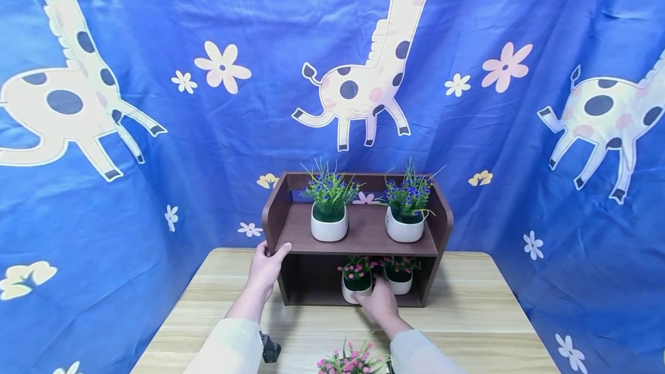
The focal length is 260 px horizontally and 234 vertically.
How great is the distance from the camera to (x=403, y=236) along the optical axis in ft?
1.971

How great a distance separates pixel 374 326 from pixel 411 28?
0.779 m

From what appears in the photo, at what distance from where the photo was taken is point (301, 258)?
83.6cm

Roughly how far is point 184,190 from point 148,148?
0.561 ft

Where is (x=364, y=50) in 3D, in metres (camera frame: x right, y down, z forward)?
(0.063, -0.302, 0.499)

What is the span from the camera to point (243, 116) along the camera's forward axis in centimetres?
60.0

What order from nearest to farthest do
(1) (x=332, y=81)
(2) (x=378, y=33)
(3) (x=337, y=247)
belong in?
(2) (x=378, y=33) < (1) (x=332, y=81) < (3) (x=337, y=247)

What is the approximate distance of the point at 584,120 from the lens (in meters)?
0.489

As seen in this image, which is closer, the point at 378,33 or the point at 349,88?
the point at 378,33

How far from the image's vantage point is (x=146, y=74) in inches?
22.08

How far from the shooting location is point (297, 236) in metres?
0.629

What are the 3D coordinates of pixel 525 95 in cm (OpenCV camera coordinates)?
(45.5, -24.1, 56.6)

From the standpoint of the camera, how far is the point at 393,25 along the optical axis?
1.537ft

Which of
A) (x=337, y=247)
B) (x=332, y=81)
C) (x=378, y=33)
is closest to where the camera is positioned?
(x=378, y=33)

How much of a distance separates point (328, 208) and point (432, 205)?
261mm

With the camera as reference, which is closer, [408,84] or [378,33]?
[378,33]

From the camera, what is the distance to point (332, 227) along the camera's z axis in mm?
601

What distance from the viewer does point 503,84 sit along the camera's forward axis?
1.770ft

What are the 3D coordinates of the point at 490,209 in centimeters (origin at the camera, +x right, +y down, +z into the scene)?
(50.8, 8.2, 78.7)

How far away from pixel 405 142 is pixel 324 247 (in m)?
0.356

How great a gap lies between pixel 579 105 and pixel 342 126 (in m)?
0.502

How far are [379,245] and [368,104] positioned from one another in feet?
1.213
